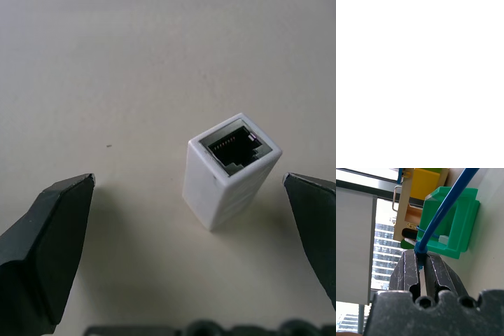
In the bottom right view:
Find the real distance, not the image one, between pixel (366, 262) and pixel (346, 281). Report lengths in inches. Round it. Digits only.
11

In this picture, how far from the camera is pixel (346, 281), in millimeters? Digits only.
1123

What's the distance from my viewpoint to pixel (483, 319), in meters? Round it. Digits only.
0.05

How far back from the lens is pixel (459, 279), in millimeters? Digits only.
74

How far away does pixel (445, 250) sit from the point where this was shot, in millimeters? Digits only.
241

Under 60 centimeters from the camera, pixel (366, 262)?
no

